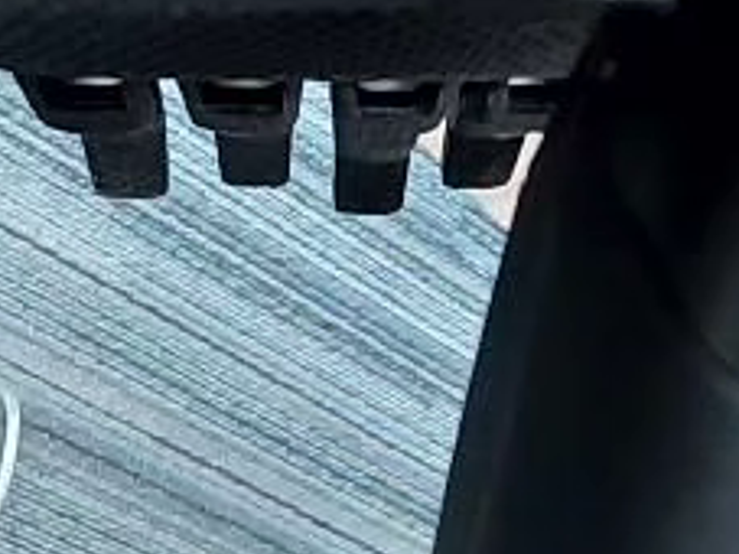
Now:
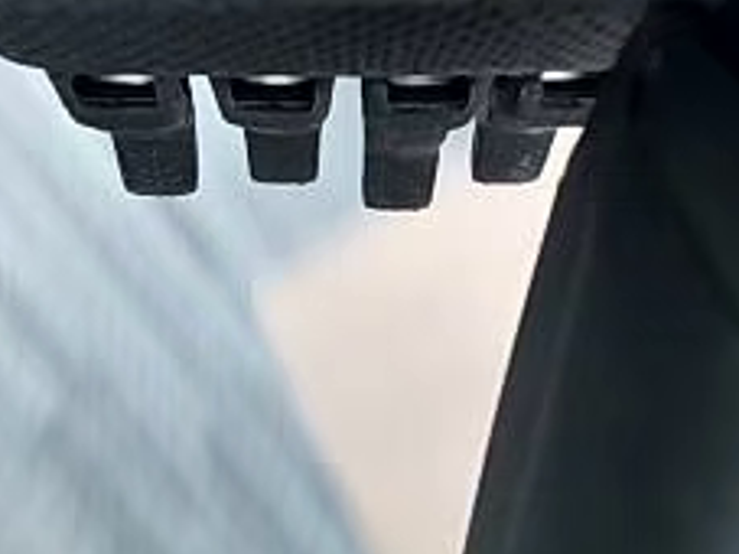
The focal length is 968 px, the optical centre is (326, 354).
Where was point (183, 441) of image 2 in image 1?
hidden
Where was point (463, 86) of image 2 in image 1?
on the gripper
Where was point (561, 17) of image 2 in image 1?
on the gripper
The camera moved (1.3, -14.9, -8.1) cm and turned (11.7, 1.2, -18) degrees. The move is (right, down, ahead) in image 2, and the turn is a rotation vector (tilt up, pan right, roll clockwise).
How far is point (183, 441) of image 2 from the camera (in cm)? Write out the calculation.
In image 1: hidden, so can't triangulate
Depth ≈ 66.6 cm
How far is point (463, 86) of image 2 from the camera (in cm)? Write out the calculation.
In image 1: it moves with the camera, so can't triangulate
Depth ≈ 10.9 cm
